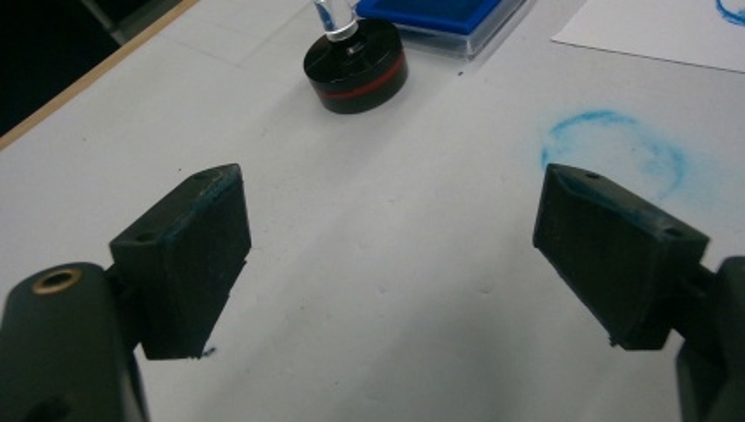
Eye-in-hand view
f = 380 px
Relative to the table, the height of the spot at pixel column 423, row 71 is zero centimetres.
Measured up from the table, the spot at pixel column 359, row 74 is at two centimetres.
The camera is thirteen centimetres above the table.
